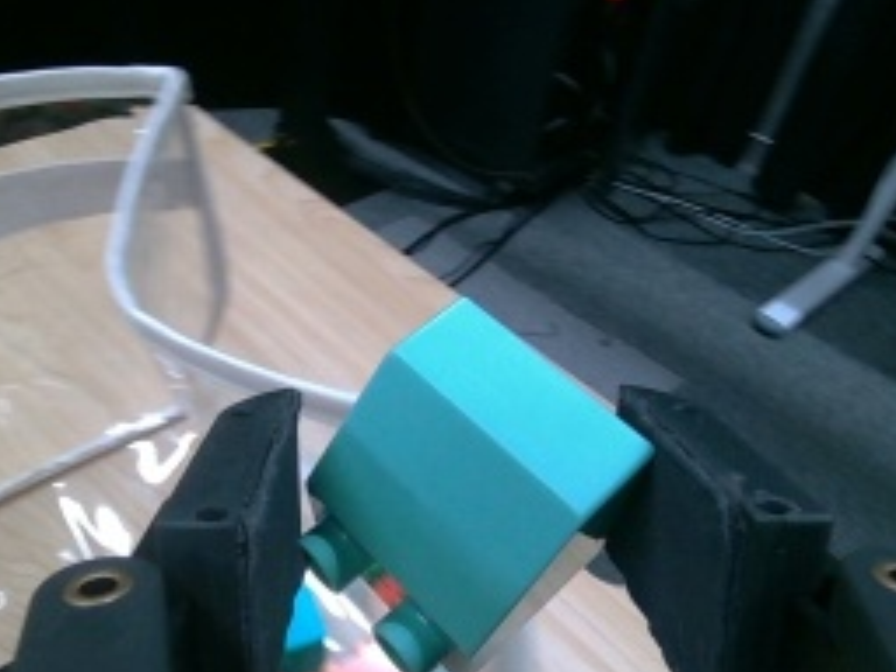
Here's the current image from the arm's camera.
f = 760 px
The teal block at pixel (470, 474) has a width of 29 mm.
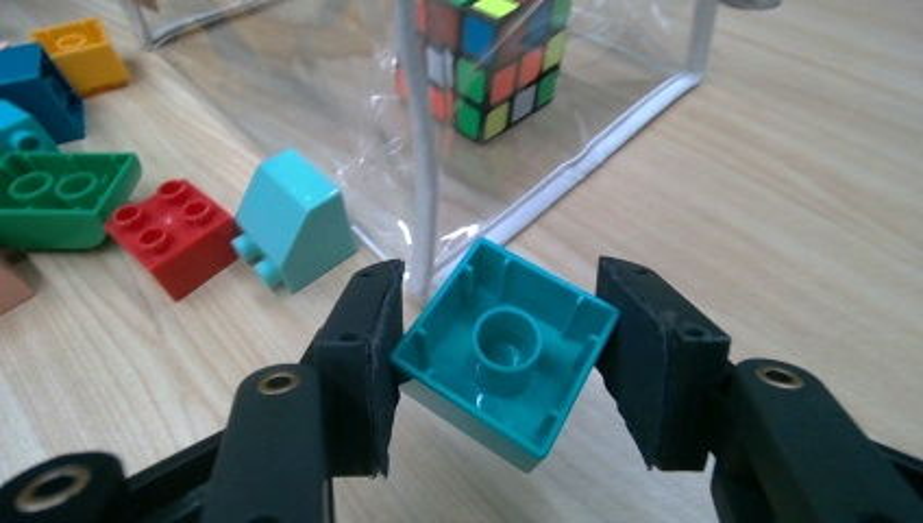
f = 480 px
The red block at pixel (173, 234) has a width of 30 mm.
